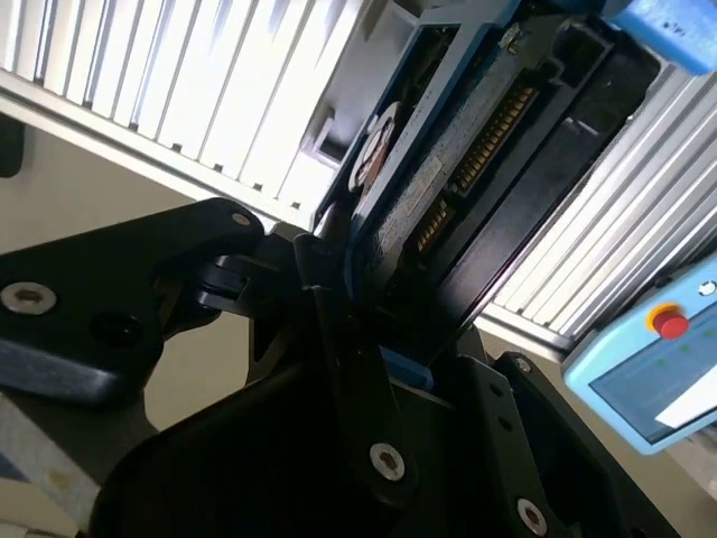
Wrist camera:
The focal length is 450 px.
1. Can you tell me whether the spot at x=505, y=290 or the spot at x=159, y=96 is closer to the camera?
the spot at x=159, y=96
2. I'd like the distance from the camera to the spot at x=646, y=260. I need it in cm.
47.1 cm
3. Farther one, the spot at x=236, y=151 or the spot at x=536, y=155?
the spot at x=236, y=151
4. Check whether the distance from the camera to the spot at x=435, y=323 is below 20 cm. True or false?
true
